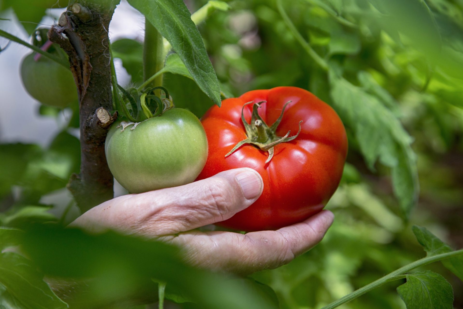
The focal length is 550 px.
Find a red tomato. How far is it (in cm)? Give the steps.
Location: (290, 160)
Opposite edges: (240, 96), (318, 211)
Size in the image = sqrt((318 - 240)^2 + (211 - 96)^2) = 139 px
Physical size ≈ 10.2 cm
Depth = focal length * physical size / size in the image = 550 * 10.2 / 139 = 40.4 cm
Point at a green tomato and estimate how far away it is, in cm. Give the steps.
Location: (157, 151)
Opposite edges: (108, 164), (206, 139)
Size in the image = sqrt((206 - 108)^2 + (164 - 139)^2) = 101 px
Physical size ≈ 6.2 cm
Depth = focal length * physical size / size in the image = 550 * 6.2 / 101 = 33.8 cm
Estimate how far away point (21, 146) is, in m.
0.497
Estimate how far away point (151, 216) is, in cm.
33.9
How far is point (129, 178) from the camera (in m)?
0.337
